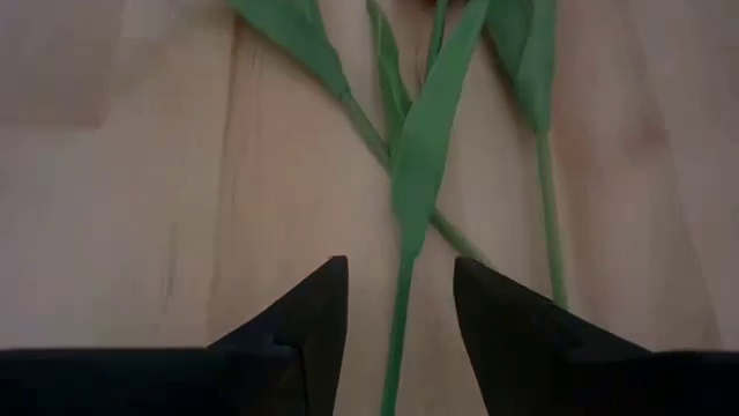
Splitting the image with a vertical line between the stem near <543, 140> and the green leaf near <396, 98>, is the stem near <543, 140> in the right or left part? Return JSON.
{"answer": "right"}
If you removed whichever of the green leaf near <396, 98> or the stem near <543, 140> is further left in the image, which would remain? Return JSON.
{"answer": "the stem"}
